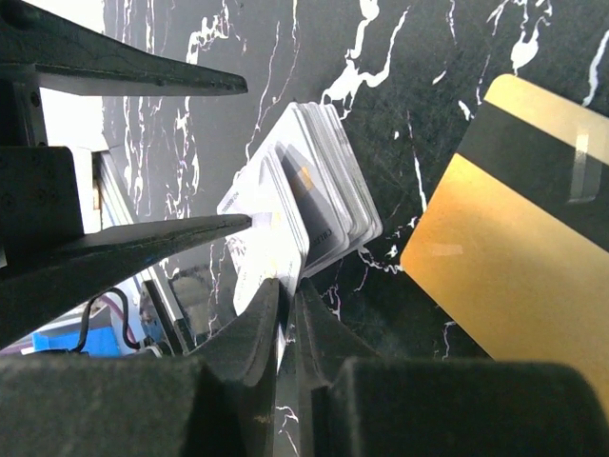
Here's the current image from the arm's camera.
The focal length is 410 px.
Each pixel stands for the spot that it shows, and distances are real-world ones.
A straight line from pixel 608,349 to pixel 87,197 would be 62.7 cm long.
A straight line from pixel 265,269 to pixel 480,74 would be 9.8 cm long.
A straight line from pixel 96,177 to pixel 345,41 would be 52.7 cm long.
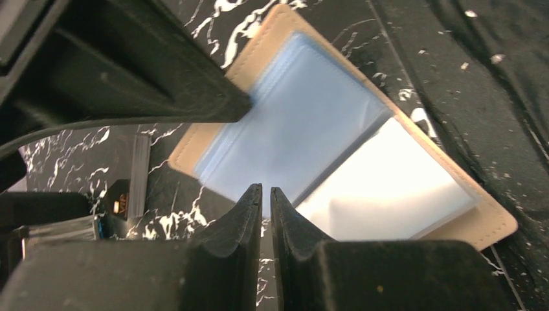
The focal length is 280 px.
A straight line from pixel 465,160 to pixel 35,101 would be 19.8 cm long.
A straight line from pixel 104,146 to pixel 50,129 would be 28.4 cm long.
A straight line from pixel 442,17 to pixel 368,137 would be 7.6 cm long.
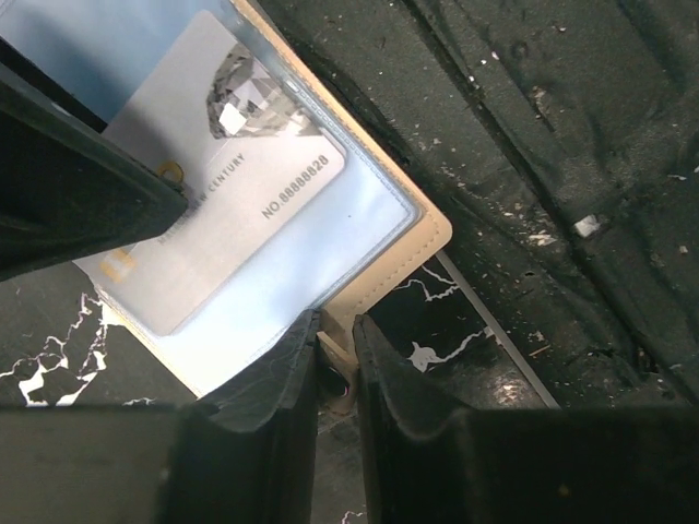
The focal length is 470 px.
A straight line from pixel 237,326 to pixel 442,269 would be 6.8 cm long.
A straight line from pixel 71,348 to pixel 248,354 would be 7.6 cm long.
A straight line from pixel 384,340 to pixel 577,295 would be 6.7 cm long.
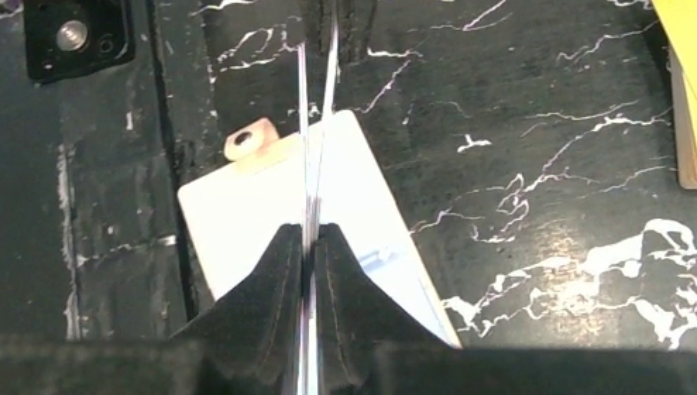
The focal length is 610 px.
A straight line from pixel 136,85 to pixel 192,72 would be 3.7 cm long.
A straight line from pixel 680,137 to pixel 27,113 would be 35.9 cm long.
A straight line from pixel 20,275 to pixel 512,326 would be 27.0 cm long.
